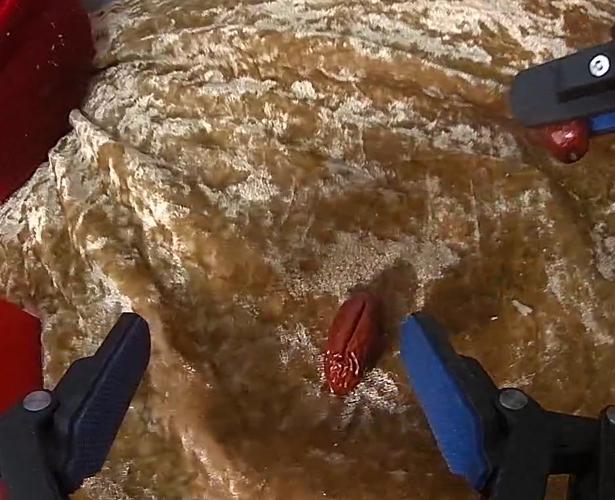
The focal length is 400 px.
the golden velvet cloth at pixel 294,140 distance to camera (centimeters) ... 15.4
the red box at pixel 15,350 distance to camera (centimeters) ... 11.9
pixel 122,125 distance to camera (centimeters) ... 16.7
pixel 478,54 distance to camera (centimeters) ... 15.8
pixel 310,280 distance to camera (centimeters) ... 13.6
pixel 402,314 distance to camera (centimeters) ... 13.0
